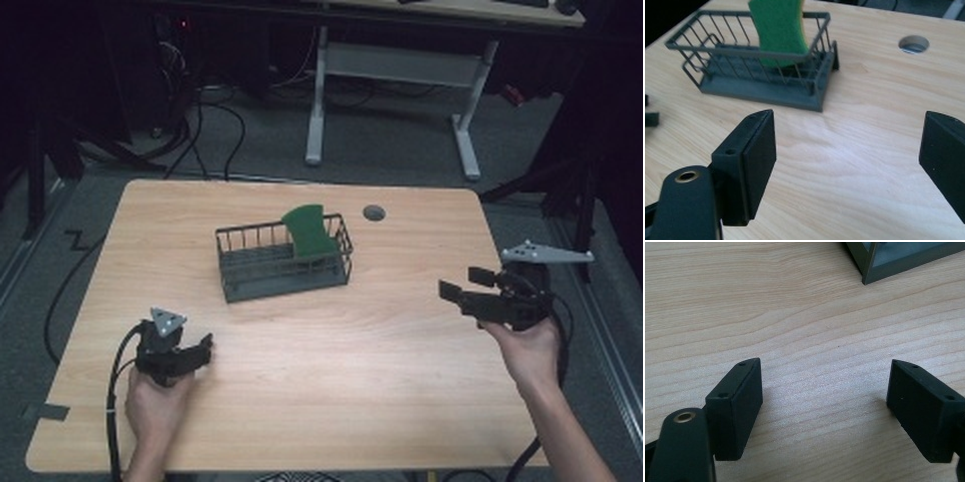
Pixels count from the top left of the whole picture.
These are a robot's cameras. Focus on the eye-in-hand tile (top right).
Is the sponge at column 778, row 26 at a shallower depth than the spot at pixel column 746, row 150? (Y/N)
N
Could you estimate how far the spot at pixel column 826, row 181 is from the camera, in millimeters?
295 millimeters
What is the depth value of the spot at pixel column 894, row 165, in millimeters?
286 millimeters
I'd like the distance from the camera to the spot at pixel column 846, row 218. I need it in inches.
10 inches
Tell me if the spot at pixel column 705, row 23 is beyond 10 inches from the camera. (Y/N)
Y
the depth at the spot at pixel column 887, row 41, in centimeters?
42 centimeters
